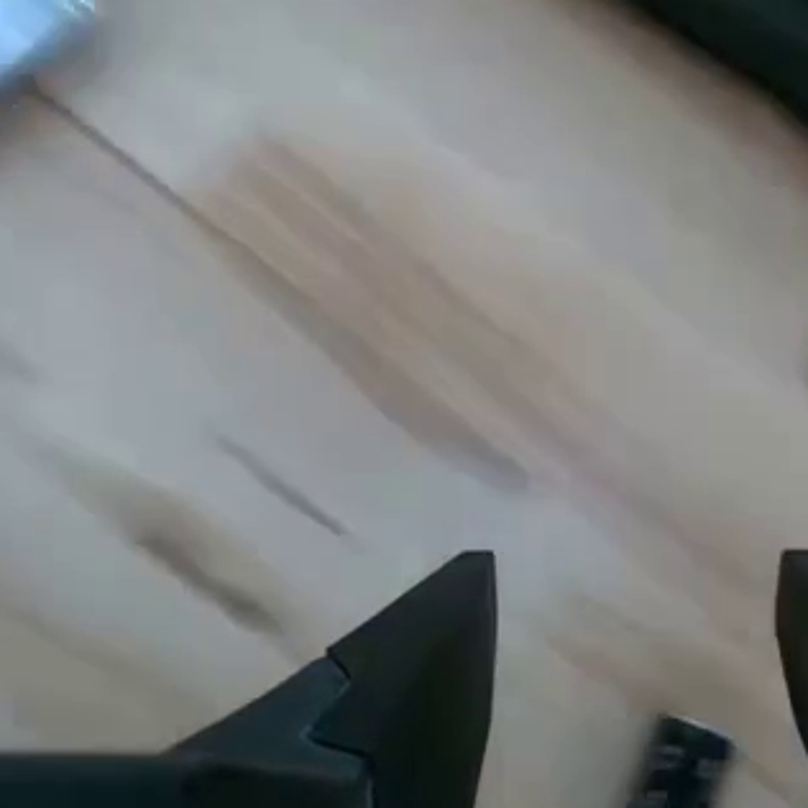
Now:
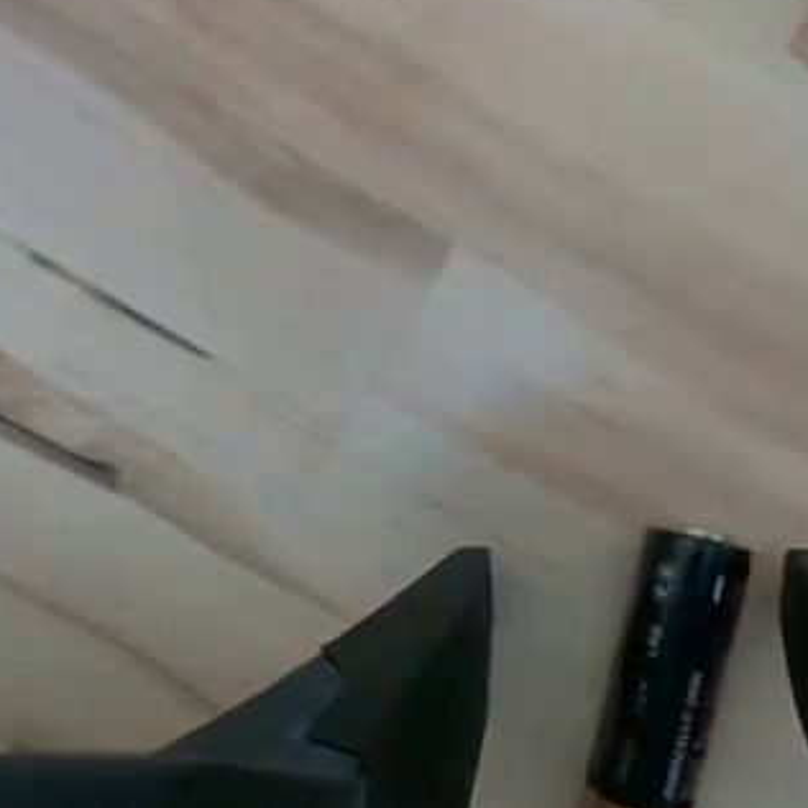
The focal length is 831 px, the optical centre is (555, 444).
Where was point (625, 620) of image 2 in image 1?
[634, 787]
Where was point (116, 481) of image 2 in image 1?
[257, 621]
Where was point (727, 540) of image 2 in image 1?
[716, 732]
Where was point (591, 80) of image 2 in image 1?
[651, 376]
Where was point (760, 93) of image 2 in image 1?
[772, 401]
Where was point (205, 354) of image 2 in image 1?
[342, 534]
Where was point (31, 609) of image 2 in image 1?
[171, 713]
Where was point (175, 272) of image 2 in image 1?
[331, 471]
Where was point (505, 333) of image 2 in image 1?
[566, 550]
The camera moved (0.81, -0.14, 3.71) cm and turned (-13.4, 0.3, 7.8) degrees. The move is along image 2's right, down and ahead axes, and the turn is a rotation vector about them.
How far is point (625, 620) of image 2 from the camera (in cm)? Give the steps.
In image 1: (634, 787)
Lens distortion: small
Corrected for the turn = (634, 787) rotated by (13.4, -0.3, -7.8) degrees = (655, 564)
Parallax in y = 564 − 620 = -56 px
Pixels from centre = 564 − 444 = 120 px
Depth = (focal length × move down − pixels from centre × move ahead) ÷ parallax = (831 × (-0.14) − 120 × 3.71) ÷ (-56) = (-116.34 − 445.2) ÷ (-56) = -561.54 ÷ (-56) = 10.0 cm
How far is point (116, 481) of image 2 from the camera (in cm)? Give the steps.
In image 1: (257, 621)
Lens distortion: small
Corrected for the turn = (257, 621) rotated by (13.4, -0.3, -7.8) degrees = (273, 463)
Parallax in x = 273 − 116 = 157 px
Pixels from centre = 273 − 555 = -282 px
Depth = (focal length × move right − pixels from centre × move ahead) ÷ parallax = (831 × 0.81 − (-282) × 3.71) ÷ 157 = (673.11 − (-1046.22)) ÷ 157 = 1719.33 ÷ 157 = 11.0 cm
